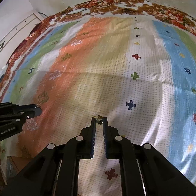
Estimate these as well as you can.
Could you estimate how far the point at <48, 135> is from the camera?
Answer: Approximately 15.2 cm.
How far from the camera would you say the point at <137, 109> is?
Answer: Approximately 13.8 cm.
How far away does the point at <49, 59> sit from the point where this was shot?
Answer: Approximately 26.1 cm.
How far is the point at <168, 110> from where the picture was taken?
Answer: Approximately 12.2 cm.
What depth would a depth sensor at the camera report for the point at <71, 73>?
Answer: Approximately 20.7 cm.
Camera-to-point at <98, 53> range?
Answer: Approximately 21.3 cm.
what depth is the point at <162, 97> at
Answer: Approximately 13.2 cm.
